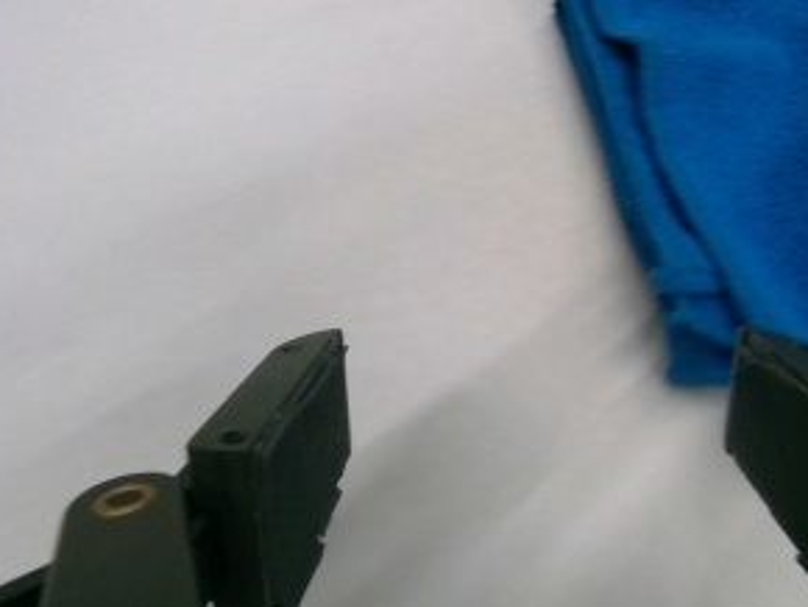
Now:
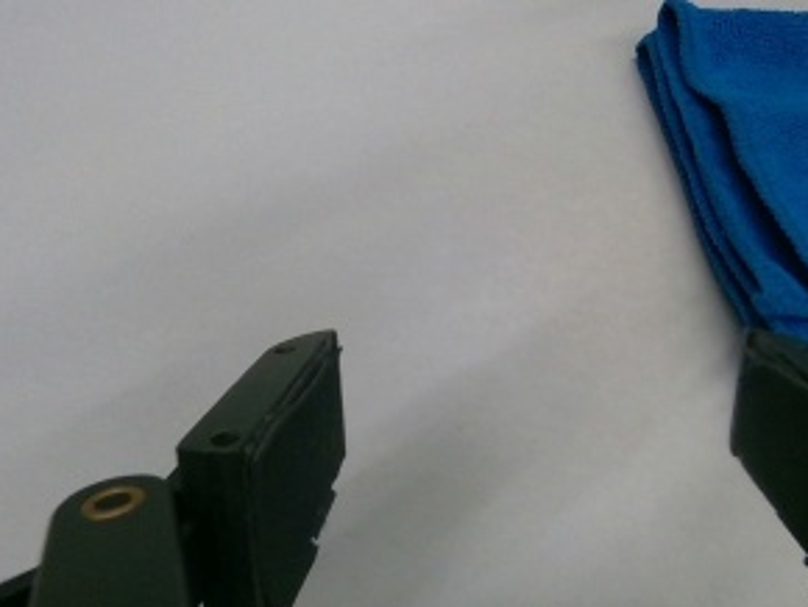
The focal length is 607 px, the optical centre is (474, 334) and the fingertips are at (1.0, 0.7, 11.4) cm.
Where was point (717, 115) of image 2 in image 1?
[634, 70]
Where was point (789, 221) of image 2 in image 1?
[685, 181]
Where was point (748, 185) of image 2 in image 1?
[652, 143]
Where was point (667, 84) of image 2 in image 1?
[581, 39]
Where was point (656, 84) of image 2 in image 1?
[572, 41]
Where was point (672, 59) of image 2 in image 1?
[584, 10]
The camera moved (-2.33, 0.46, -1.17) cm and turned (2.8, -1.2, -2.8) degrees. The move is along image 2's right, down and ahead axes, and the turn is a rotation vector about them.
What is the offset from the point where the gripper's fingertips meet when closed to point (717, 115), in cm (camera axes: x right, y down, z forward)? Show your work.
In image 1: (634, 70)
Lens distortion: small
With the camera's turn undone = (634, 70) rotated by (-2.8, 1.2, 2.8) degrees = (656, 111)
Shift in x = 656 − 717 = -61 px
Pixels from centre = 656 − 474 = 182 px
Depth = (focal length × move right − pixels from centre × move ahead) / shift = (607 × (-2.33) − 182 × (-1.17)) / (-61) = (-1414.31 − (-212.94)) / (-61) = -1201.37 / (-61) = 19.7 cm
Right of the camera = (x − centre x) × depth / focal length = (717 − 474) × 19.7 / 607 = 7.9 cm
Down from the camera = (y − centre y) × depth / focal length = (115 − 334) × 19.7 / 607 = -7.1 cm
From the fingertips = (right, down, depth) − fingertips = (7.9, -7.1, 19.7) − (1.0, 0.7, 11.4) = (6.9, -7.8, 8.3) cm
Between the fingers? no
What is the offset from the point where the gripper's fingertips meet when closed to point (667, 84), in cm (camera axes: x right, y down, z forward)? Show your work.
In image 1: (581, 39)
Lens distortion: small
With the camera's turn undone = (581, 39) rotated by (-2.8, 1.2, 2.8) degrees = (605, 79)
Shift in x = 605 − 667 = -62 px
Pixels from centre = 605 − 474 = 131 px
Depth = (focal length × move right − pixels from centre × move ahead) / shift = (607 × (-2.33) − 131 × (-1.17)) / (-62) = (-1414.31 − (-153.27)) / (-62) = -1261.04 / (-62) = 20.3 cm
Right of the camera = (x − centre x) × depth / focal length = (667 − 474) × 20.3 / 607 = 6.5 cm
Down from the camera = (y − centre y) × depth / focal length = (84 − 334) × 20.3 / 607 = -8.4 cm
From the fingertips = (right, down, depth) − fingertips = (6.5, -8.4, 20.3) − (1.0, 0.7, 11.4) = (5.5, -9.1, 8.9) cm
Between the fingers? no
